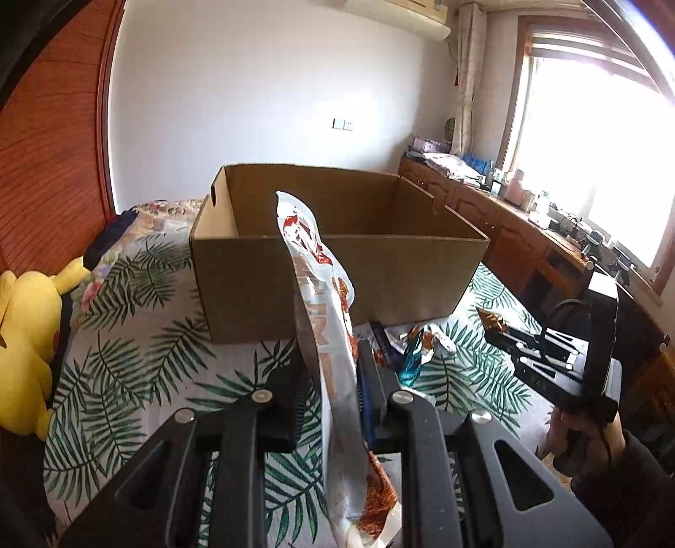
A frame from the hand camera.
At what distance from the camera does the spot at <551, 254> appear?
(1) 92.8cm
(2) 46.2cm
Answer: 1
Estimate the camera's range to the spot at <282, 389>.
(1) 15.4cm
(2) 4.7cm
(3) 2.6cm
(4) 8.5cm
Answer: 4
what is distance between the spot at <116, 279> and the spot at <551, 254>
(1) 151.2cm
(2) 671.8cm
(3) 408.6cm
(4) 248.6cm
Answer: 1
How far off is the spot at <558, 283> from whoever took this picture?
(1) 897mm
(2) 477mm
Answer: 1
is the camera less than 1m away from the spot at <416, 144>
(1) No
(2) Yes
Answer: 1
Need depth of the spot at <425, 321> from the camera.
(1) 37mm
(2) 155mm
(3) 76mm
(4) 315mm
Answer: 4
